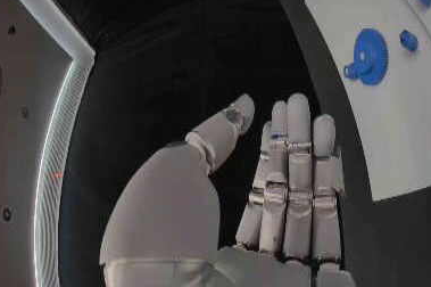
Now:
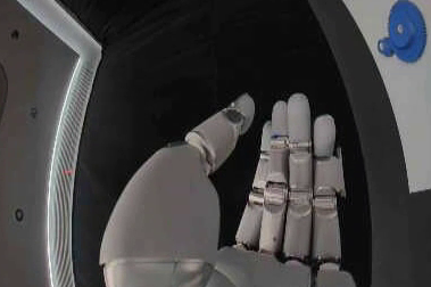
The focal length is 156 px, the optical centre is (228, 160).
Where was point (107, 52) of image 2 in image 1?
[99, 59]
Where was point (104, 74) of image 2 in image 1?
[96, 79]
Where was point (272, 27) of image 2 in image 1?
[259, 45]
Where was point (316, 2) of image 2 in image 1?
[297, 26]
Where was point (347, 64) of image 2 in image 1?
[321, 83]
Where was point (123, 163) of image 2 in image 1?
[113, 169]
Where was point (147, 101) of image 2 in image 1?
[138, 110]
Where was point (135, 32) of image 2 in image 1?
[129, 40]
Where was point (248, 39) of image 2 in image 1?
[236, 55]
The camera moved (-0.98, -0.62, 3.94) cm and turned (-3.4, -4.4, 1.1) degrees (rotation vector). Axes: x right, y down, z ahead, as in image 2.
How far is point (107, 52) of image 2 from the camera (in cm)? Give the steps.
Match in image 1: (99, 59)
Lens distortion: too large to triangulate
Depth ≈ 121.7 cm
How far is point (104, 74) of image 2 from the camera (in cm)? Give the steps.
Match in image 1: (96, 79)
Lens distortion: too large to triangulate
Depth ≈ 115.1 cm
